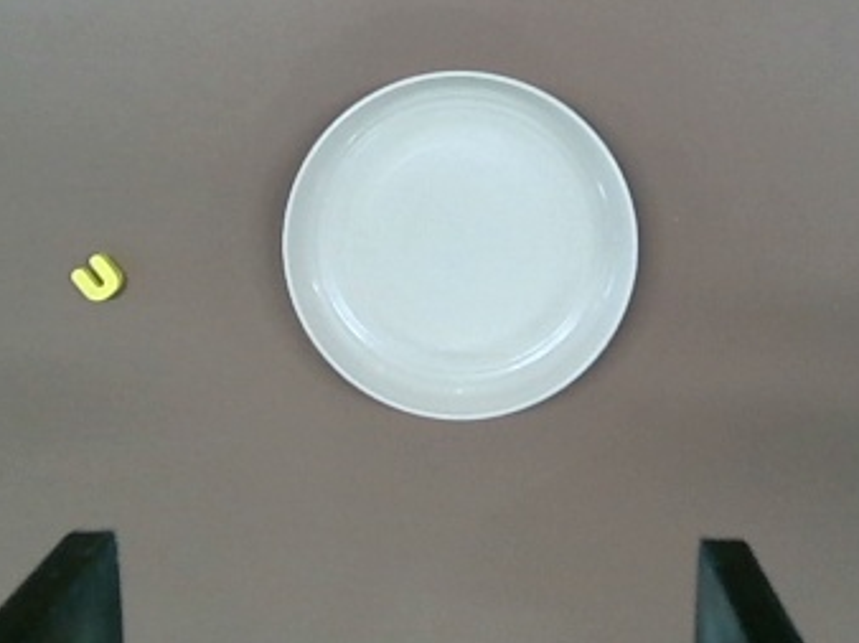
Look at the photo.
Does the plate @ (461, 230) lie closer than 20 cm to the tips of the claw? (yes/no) no
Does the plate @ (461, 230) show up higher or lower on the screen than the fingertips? higher
